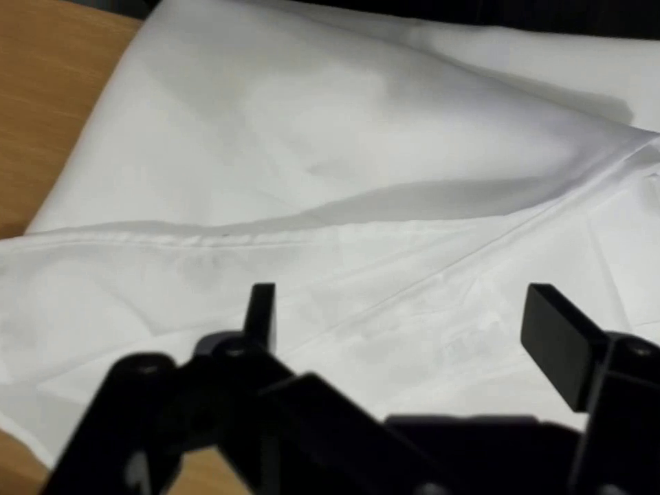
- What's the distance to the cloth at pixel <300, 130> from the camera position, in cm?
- Looks like 36.0 cm.
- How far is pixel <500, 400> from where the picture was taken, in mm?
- Approximately 387 mm.
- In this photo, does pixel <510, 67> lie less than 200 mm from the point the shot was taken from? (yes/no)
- no
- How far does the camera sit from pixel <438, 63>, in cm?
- The depth is 34.3 cm.
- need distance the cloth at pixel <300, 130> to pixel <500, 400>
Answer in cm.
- approx 25.0 cm
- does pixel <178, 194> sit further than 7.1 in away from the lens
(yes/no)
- yes
